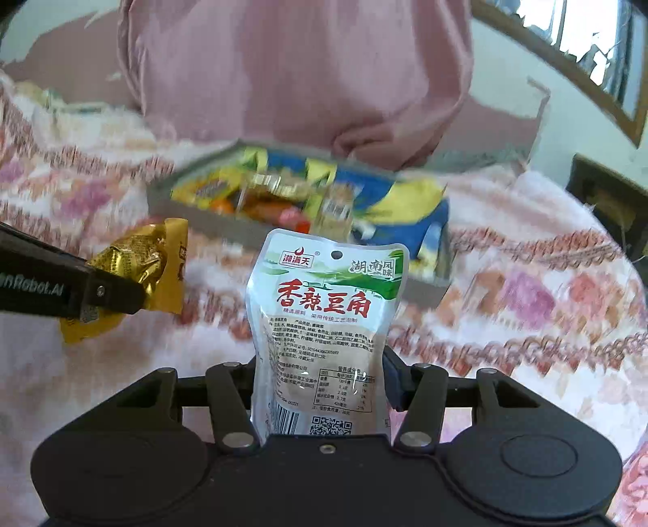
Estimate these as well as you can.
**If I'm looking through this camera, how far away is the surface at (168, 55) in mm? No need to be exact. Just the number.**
505

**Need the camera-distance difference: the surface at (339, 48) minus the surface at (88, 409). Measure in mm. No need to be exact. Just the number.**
366

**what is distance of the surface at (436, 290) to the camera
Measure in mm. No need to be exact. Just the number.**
275

